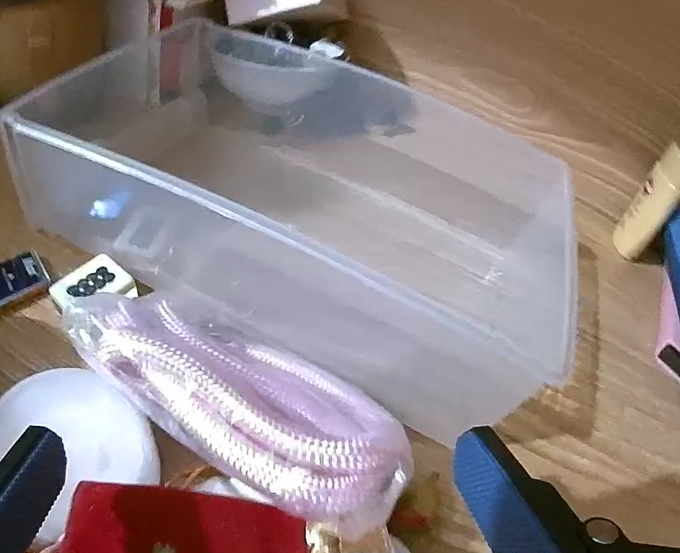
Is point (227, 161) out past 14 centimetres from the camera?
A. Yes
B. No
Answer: A
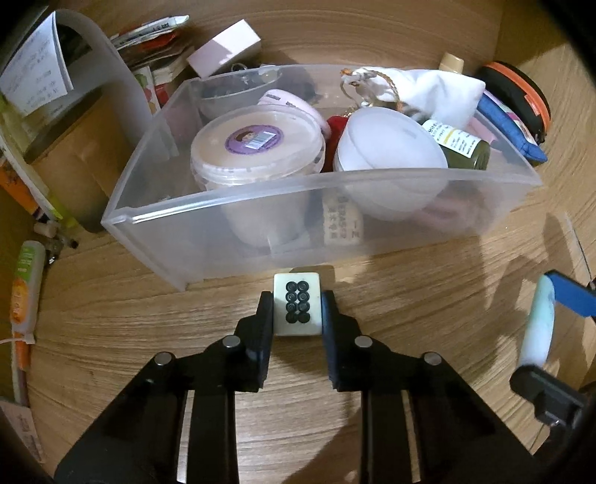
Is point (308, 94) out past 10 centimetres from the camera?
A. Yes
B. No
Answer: A
